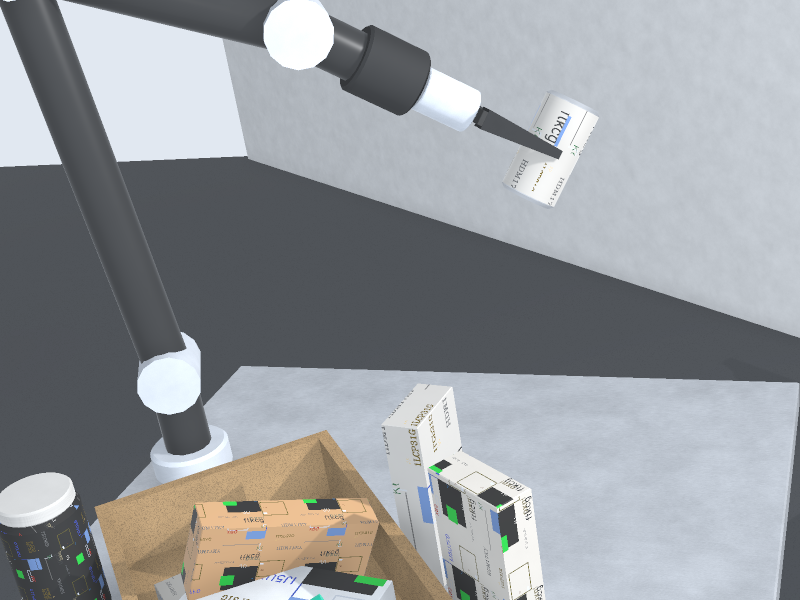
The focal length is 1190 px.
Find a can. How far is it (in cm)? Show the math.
Location: (560, 132)
Opposite edges: (526, 198), (574, 100)
Size in pixels = √((574 - 526)² + (198 - 100)²) = 109 px
Real size ≈ 12.0 cm
Distance from the camera = focal length · real size / size in pixels = 1190 · 12.0 / 109 = 131.0 cm
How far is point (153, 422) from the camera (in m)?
3.578
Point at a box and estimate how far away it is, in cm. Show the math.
Location: (274, 540)
Opposite edges: (185, 551), (372, 546)
Size in pixels = √((372 - 185)² + (551 - 546)²) = 187 px
Real size ≈ 17.4 cm
Distance from the camera = focal length · real size / size in pixels = 1190 · 17.4 / 187 = 110.7 cm
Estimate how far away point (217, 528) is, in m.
1.051
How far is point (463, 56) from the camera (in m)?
4.269
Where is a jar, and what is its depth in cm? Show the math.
Location: (50, 540)
Opposite edges: (7, 557), (90, 531)
Size in pixels = √((90 - 7)² + (557 - 531)²) = 87 px
Real size ≈ 7.9 cm
Distance from the camera = focal length · real size / size in pixels = 1190 · 7.9 / 87 = 108.1 cm
